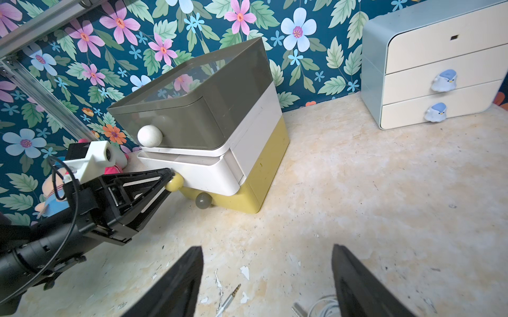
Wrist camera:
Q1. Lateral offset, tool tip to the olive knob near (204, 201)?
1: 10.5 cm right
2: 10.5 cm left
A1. 2

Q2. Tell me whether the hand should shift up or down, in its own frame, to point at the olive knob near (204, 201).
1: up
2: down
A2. 2

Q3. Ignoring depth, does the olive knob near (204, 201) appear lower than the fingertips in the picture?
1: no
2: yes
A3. 1

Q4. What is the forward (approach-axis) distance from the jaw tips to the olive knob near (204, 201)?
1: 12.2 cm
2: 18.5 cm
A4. 2

